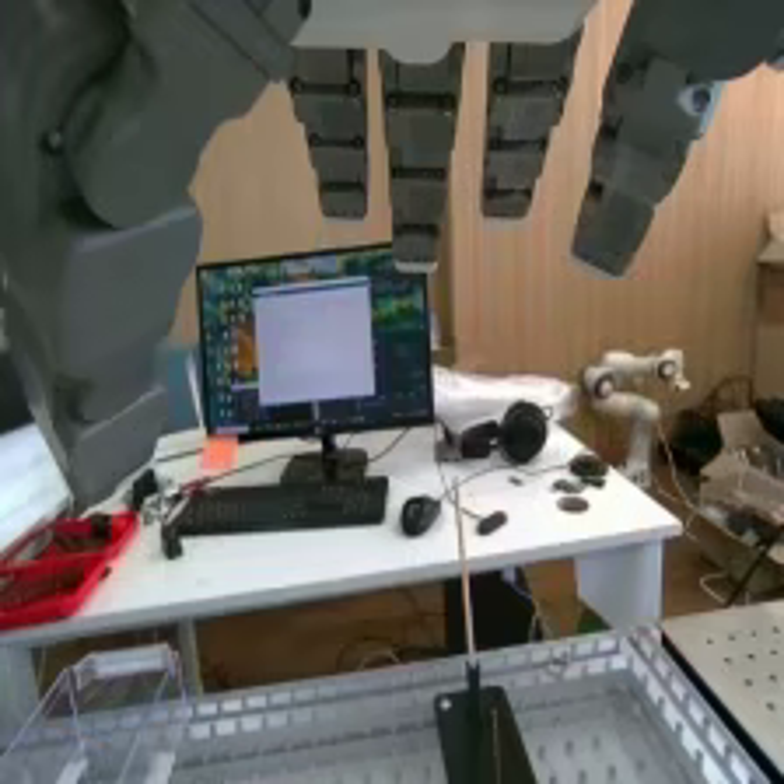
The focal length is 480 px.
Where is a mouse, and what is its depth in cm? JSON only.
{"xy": [418, 516], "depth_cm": 87.9}
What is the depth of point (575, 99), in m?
2.592
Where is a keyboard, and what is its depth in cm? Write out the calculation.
Location: (337, 505)
Edge pixels: (179, 515), (385, 500)
Span in pixels = √((385 - 179)² + (515 - 500)²) = 207 px
Actual span ≈ 43.5 cm
Depth = focal length × actual span / span in pixels = 480 × 43.5 / 207 = 100.9 cm
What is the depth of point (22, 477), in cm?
116.0
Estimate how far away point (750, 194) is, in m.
2.822
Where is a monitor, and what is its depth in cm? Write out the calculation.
Location: (323, 344)
Edge pixels: (205, 365), (429, 353)
Span in pixels = √((429 - 205)² + (365 - 353)²) = 224 px
Actual span ≈ 52.7 cm
Depth = focal length × actual span / span in pixels = 480 × 52.7 / 224 = 112.9 cm
